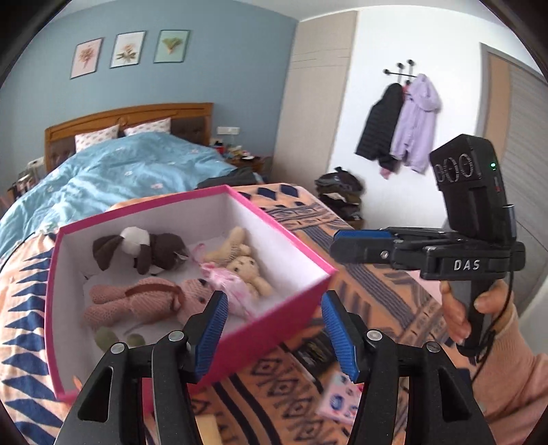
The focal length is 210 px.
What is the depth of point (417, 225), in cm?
126.9
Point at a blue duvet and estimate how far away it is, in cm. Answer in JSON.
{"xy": [145, 164], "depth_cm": 102.9}
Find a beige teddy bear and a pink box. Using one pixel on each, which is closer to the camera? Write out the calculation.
Beige teddy bear: at (244, 266), depth ≈ 30.1 cm
Pink box: at (204, 217), depth ≈ 34.7 cm
Depths: 30.1 < 34.7
Closer: beige teddy bear
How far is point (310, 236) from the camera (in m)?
0.463
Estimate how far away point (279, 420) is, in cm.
16.4
